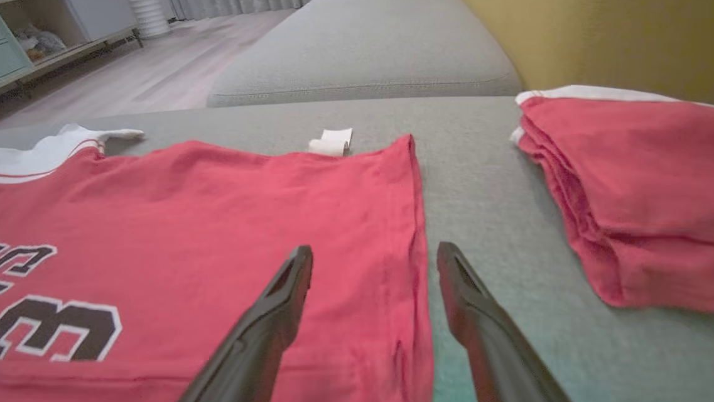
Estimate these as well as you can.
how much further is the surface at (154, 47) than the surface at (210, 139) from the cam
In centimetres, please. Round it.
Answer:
231 centimetres
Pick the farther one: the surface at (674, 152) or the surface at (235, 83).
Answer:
the surface at (235, 83)
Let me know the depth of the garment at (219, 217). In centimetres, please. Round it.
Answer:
20 centimetres
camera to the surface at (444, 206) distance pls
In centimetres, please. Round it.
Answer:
19 centimetres
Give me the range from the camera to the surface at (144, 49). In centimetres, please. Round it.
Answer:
256 centimetres
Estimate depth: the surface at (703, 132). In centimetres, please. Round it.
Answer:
16 centimetres
